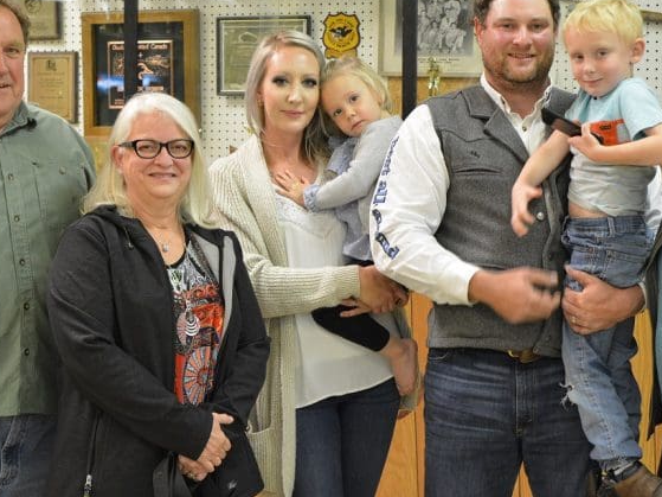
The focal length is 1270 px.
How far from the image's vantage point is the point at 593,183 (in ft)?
8.85

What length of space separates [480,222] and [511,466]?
0.54m

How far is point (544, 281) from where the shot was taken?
265 centimetres

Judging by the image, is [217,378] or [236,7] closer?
[217,378]

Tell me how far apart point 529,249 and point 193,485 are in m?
0.87

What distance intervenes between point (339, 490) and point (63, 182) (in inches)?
38.3

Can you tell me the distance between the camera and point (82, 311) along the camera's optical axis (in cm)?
253

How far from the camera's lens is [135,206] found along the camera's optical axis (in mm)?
2698

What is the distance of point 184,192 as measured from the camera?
9.06ft

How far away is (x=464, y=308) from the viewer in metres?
2.75

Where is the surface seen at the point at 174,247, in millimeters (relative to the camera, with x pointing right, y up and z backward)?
(-333, 2, -2692)

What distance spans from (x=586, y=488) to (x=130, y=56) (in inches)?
90.8

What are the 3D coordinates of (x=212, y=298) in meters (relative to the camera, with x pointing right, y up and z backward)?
(-0.25, -0.11, -2.68)

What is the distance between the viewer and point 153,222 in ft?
8.88

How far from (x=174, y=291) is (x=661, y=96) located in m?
1.86

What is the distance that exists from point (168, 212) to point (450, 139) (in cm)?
64

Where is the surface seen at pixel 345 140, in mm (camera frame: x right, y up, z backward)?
(34, 264, -3115)

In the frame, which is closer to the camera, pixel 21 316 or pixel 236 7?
pixel 21 316

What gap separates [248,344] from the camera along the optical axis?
8.99ft

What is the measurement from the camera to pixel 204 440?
2555 mm

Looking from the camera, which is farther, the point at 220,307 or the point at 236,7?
the point at 236,7
